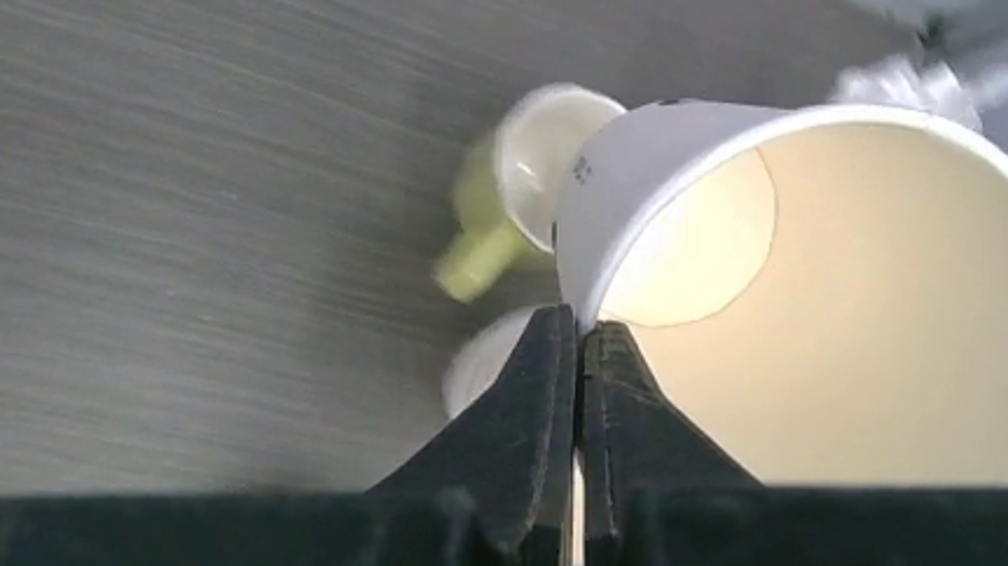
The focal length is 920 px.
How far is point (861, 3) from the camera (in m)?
0.674
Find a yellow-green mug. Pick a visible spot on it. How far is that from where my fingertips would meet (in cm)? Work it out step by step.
Where the fingertips would meet: pixel (578, 332), depth ~ 14.9 cm
Yellow-green mug: pixel (511, 176), depth ~ 44.3 cm
Forward = object depth - fingertip depth = 44.3 - 14.9 = 29.4 cm
Right of the fingertips ~ -3.8 cm
Down from the fingertips ~ -3.9 cm
Straight-line distance = sqrt(forward**2 + right**2 + down**2) = sqrt(29.4**2 + (-3.8)**2 + (-3.9)**2) = 29.9 cm
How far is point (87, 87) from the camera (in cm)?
45.2
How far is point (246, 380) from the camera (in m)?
0.468
